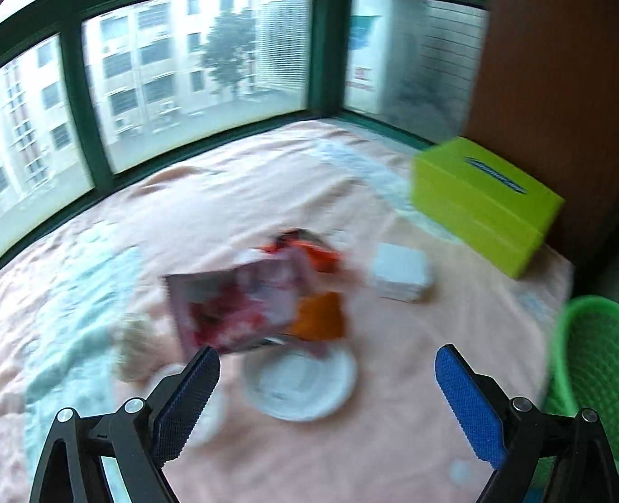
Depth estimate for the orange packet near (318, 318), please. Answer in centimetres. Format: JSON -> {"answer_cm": 21.8}
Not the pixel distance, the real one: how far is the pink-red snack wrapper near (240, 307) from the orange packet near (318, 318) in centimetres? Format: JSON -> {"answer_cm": 6.6}
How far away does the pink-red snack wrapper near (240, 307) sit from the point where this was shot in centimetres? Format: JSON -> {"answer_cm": 22.5}
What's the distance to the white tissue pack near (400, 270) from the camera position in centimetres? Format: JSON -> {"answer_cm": 28.3}
